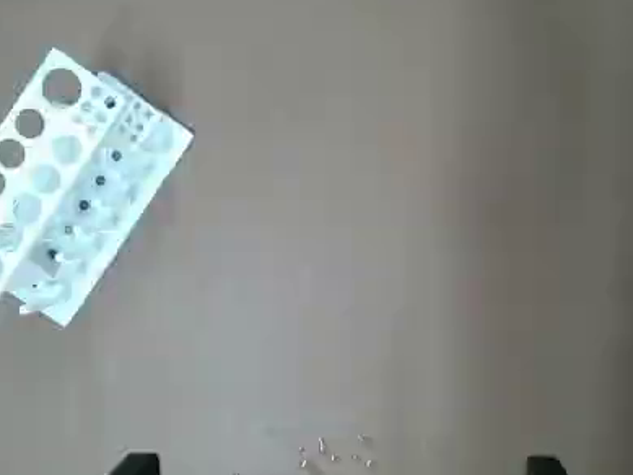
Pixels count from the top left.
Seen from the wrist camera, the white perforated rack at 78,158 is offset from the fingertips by 23 cm to the left.
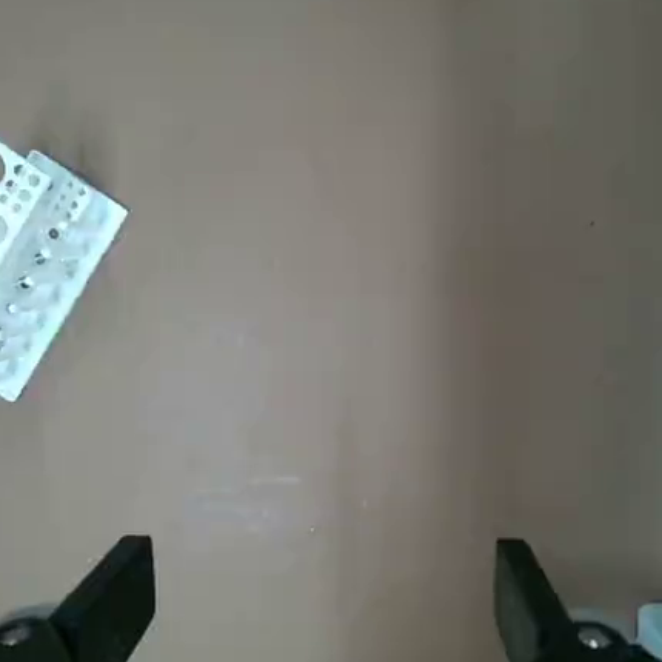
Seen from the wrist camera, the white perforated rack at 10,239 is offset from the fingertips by 27 cm to the left.
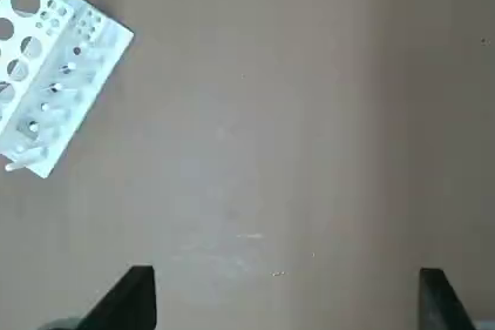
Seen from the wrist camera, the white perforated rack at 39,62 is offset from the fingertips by 28 cm to the left.
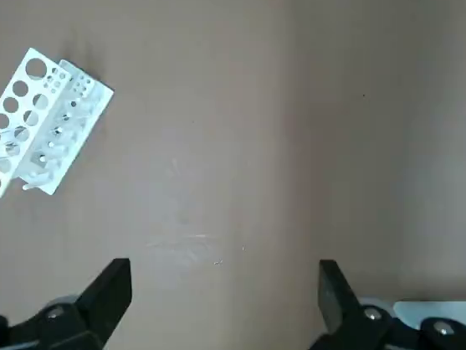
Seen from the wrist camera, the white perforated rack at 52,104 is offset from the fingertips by 27 cm to the left.
